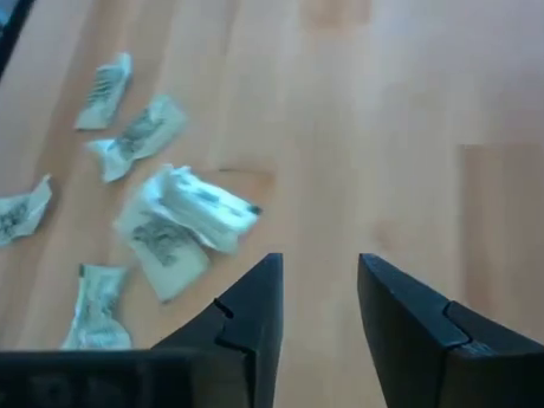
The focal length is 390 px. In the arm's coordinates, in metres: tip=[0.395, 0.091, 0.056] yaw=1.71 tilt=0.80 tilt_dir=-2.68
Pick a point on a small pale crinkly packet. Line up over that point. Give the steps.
Small pale crinkly packet: pixel (12, 214)
Where the gripper would land: (361, 305)
Error right in the image: about -0.202 m
Error up in the image: about 0.058 m
Image right, in the arm's axes = (cos(yaw), sin(yaw)) = (cos(1.71), sin(1.71)) = (-0.139, 0.990)
Image up, in the arm's axes = (-sin(yaw), cos(yaw)) = (-0.990, -0.139)
Move = error right * image right + error up * image up = -0.202 * (-0.139, 0.990) + 0.058 * (-0.990, -0.139) = (-0.029, -0.208) m
New position = tip + move = (0.395, 0.091) + (-0.029, -0.208) = (0.366, -0.117) m
Distance to move = sqrt((-0.029)^2 + (-0.208)^2) = 0.210 m
Lined up before the move (within 0.02 m)? 0.210 >= 0.02, so no
